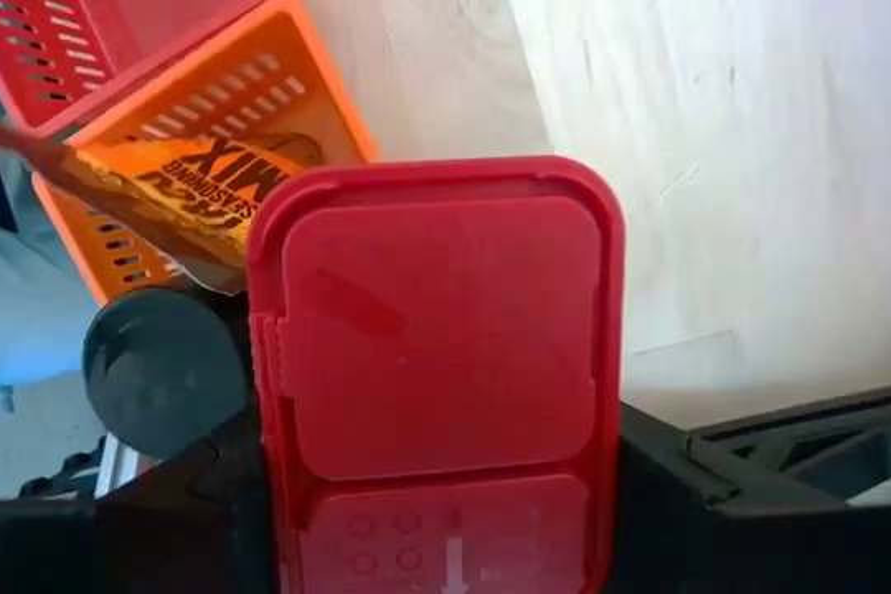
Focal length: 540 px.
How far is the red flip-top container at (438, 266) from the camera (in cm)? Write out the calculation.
Physical size ≈ 4.6 cm
Opposite edges: (256, 375), (617, 375)
Apparent size = 617 - 256 = 361 px
Distance = focal length × physical size / apparent size = 540 × 4.6 / 361 = 6.9 cm
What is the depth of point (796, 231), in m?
0.196
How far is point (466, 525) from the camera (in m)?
0.069
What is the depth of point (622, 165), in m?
0.204
